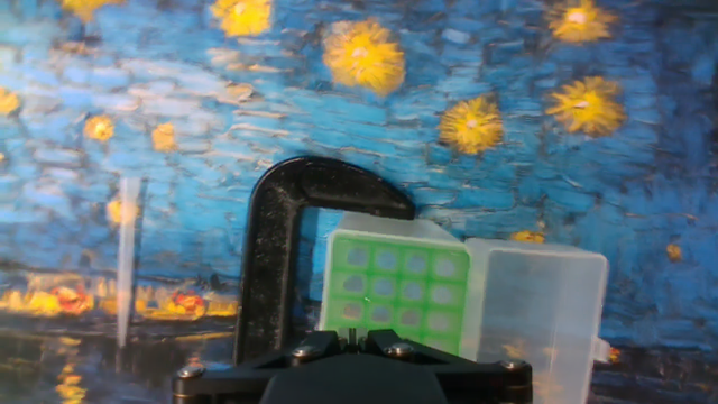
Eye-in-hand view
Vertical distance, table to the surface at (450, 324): 13.5 cm
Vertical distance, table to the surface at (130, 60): 0.0 cm
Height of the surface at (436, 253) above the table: 13.4 cm
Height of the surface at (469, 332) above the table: 13.3 cm
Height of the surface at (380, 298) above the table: 13.5 cm
